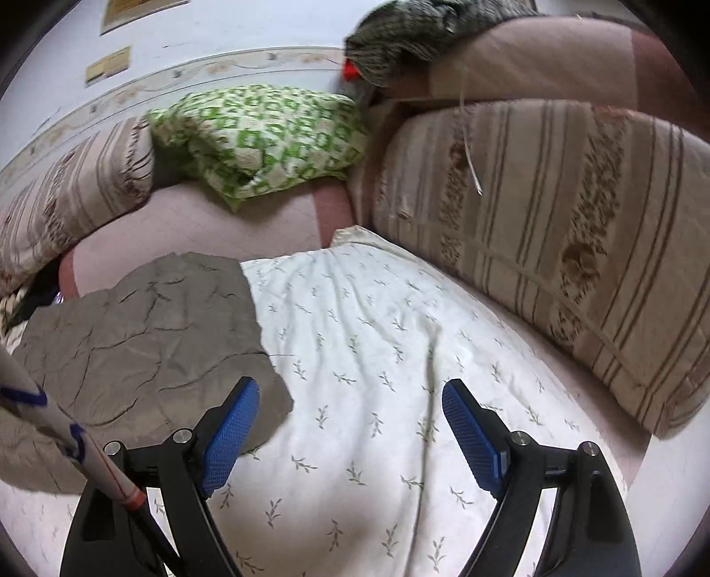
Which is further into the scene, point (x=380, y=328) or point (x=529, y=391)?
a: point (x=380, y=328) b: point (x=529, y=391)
a
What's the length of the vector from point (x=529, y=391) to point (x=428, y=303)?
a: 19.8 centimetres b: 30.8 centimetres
a
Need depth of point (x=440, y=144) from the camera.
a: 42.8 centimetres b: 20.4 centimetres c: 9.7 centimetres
a
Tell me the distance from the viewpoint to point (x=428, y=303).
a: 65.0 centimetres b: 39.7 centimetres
b
